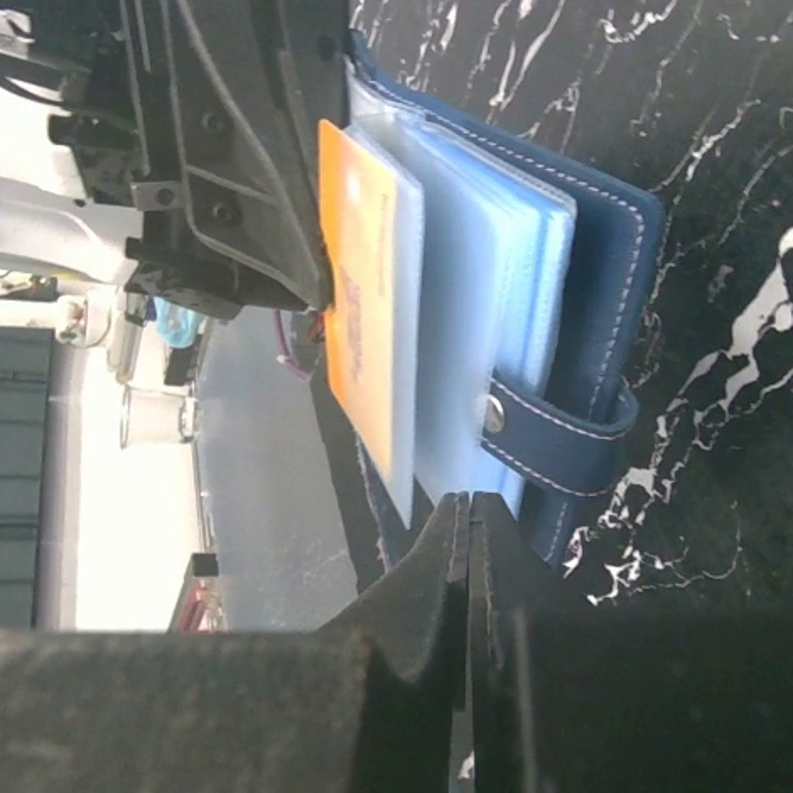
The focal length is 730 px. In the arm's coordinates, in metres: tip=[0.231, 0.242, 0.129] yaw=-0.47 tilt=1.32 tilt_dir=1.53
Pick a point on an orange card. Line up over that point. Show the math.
Orange card: pixel (365, 306)
Going straight down, the gripper lands at: (569, 504)
Offset right in the image ≈ -0.035 m
Offset up in the image ≈ 0.052 m
Image right, in the arm's axes = (cos(yaw), sin(yaw)) = (cos(-0.47), sin(-0.47)) = (0.892, -0.453)
Image up, in the arm's axes = (-sin(yaw), cos(yaw)) = (0.453, 0.892)
Move = offset right × image right + offset up × image up = -0.035 × (0.892, -0.453) + 0.052 × (0.453, 0.892) = (-0.008, 0.062) m
New position = tip + move = (0.231, 0.242) + (-0.008, 0.062) = (0.223, 0.304) m
Distance to move = √((-0.008)² + 0.062²) = 0.063 m
Lined up before moving (within 0.02 m)? 0.063 ≥ 0.02, so no
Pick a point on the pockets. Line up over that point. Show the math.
Pockets: pixel (495, 279)
Going straight down, the gripper lands at: (569, 504)
Offset right in the image ≈ 0.013 m, after correcting for the viewing angle (in raw pixels, the point is left of the landing spot)
Offset up in the image ≈ 0.043 m
Image right, in the arm's axes = (cos(yaw), sin(yaw)) = (cos(-0.47), sin(-0.47)) = (0.892, -0.453)
Image up, in the arm's axes = (-sin(yaw), cos(yaw)) = (0.453, 0.892)
Move = offset right × image right + offset up × image up = 0.013 × (0.892, -0.453) + 0.043 × (0.453, 0.892) = (0.031, 0.032) m
New position = tip + move = (0.231, 0.242) + (0.031, 0.032) = (0.262, 0.274) m
Distance to move = √(0.031² + 0.032²) = 0.045 m
Lined up before moving (within 0.02 m)? 0.045 ≥ 0.02, so no
